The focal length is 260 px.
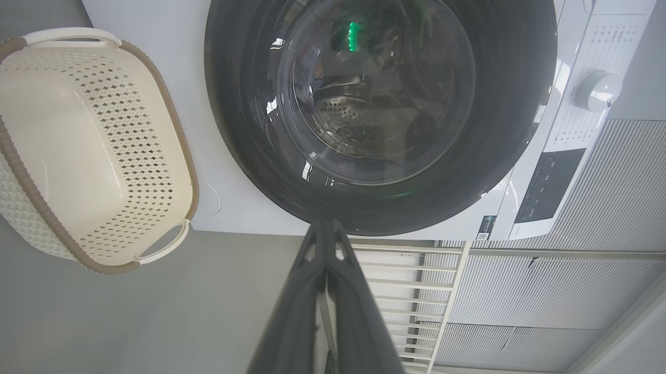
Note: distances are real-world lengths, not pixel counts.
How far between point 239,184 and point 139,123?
0.193 metres

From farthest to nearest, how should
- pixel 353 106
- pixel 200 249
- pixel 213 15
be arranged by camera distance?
1. pixel 200 249
2. pixel 353 106
3. pixel 213 15

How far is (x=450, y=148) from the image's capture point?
390 mm

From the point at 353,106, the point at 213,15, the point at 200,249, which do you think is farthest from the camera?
the point at 200,249

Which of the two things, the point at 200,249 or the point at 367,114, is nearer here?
the point at 367,114

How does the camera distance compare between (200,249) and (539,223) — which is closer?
(539,223)

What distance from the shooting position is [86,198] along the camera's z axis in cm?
38.9

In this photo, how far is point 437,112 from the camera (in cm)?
38.6

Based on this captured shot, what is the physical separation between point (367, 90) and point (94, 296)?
1.809 feet

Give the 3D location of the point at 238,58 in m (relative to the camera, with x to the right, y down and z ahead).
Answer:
(-0.128, -0.170, 0.343)

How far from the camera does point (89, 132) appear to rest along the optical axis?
15.48 inches

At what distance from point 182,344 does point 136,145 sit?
1.559ft

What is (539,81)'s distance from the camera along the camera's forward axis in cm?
30.4

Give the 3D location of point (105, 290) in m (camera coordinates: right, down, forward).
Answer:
(-0.378, 0.183, 0.405)

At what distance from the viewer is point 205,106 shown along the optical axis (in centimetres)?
42.2

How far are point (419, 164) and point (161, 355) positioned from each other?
0.650 m

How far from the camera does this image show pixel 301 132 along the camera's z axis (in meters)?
0.446

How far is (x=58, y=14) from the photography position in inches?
13.47

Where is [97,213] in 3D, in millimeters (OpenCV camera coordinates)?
(-387, 54, 402)

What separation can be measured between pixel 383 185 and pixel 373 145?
72mm

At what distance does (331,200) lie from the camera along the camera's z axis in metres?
0.442

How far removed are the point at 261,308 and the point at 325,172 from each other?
82.8 centimetres
